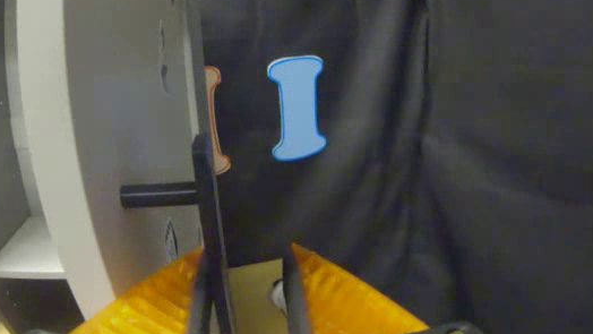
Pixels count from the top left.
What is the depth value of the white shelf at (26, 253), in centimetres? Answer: 46.0 centimetres
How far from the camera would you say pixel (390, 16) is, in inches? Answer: 41.3 inches
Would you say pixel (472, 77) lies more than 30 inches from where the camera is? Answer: yes
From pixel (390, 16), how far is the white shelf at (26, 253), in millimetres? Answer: 1166 millimetres
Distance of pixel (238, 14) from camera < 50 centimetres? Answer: no
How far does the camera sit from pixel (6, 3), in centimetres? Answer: 49.9 centimetres
